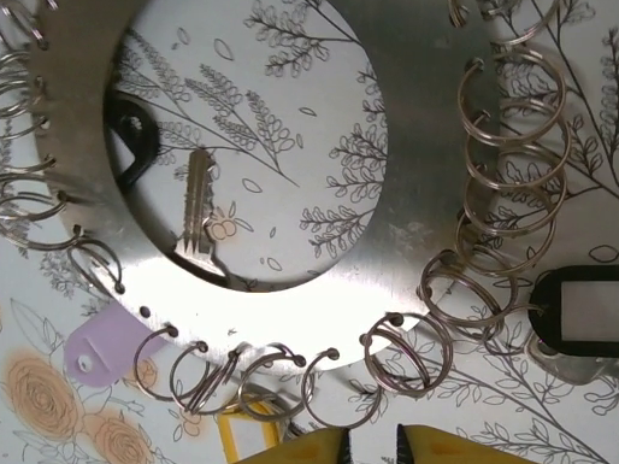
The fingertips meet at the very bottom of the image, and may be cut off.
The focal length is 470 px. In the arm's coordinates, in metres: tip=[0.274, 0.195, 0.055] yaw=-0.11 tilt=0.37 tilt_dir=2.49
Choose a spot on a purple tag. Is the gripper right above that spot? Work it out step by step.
Purple tag: pixel (101, 347)
Where the gripper would land: (412, 374)
Error right in the picture ~ -0.106 m
Error up in the picture ~ -0.006 m (measured in the arm's xy plane; from this camera angle, the point appears above the landing spot)
Picture right, in the arm's axes = (cos(yaw), sin(yaw)) = (cos(-0.11), sin(-0.11)) = (0.994, -0.110)
Picture up, in the arm's axes = (-sin(yaw), cos(yaw)) = (0.110, 0.994)
Move = error right * picture right + error up * picture up = -0.106 * (0.994, -0.110) + (-0.006) * (0.110, 0.994) = (-0.106, 0.006) m
Goal = tip + move = (0.274, 0.195) + (-0.106, 0.006) = (0.168, 0.201) m
Length of the move = sqrt((-0.106)**2 + 0.006**2) = 0.106 m
Lined up (within 0.02 m)? 0.106 >= 0.02, so no
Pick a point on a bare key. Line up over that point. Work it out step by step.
Bare key: pixel (194, 247)
Where the gripper would land: (412, 374)
Error right in the picture ~ -0.072 m
Error up in the picture ~ 0.028 m
Picture right, in the arm's axes = (cos(yaw), sin(yaw)) = (cos(-0.11), sin(-0.11)) = (0.994, -0.110)
Picture up, in the arm's axes = (-sin(yaw), cos(yaw)) = (0.110, 0.994)
Move = error right * picture right + error up * picture up = -0.072 * (0.994, -0.110) + 0.028 * (0.110, 0.994) = (-0.068, 0.036) m
Goal = tip + move = (0.274, 0.195) + (-0.068, 0.036) = (0.206, 0.231) m
Length of the move = sqrt((-0.068)**2 + 0.036**2) = 0.077 m
Lined up before the move (within 0.02 m)? 0.077 >= 0.02, so no
